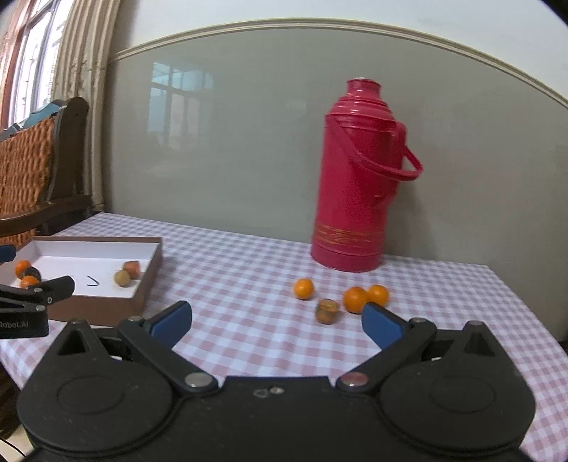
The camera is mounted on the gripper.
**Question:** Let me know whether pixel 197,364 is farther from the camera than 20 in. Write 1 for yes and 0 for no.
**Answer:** 0

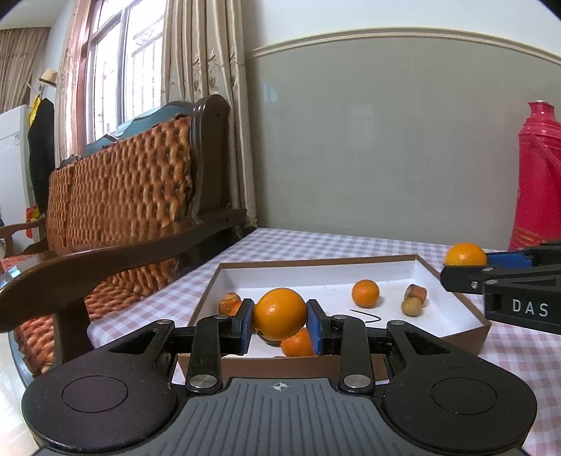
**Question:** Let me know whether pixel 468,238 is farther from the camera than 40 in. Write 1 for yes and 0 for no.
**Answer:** 0

